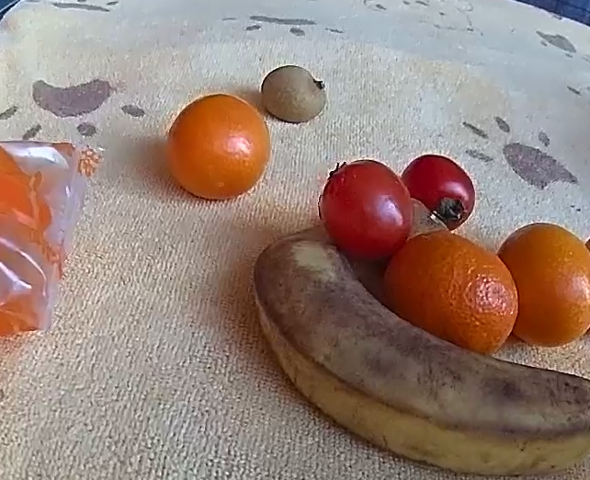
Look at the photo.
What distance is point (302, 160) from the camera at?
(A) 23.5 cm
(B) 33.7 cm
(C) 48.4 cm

(A) 23.5 cm

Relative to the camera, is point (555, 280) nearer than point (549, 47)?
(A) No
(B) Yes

(B) Yes

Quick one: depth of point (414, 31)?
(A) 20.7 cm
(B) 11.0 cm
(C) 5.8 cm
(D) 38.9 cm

(D) 38.9 cm

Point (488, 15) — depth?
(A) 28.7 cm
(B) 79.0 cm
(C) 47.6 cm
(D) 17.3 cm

(C) 47.6 cm

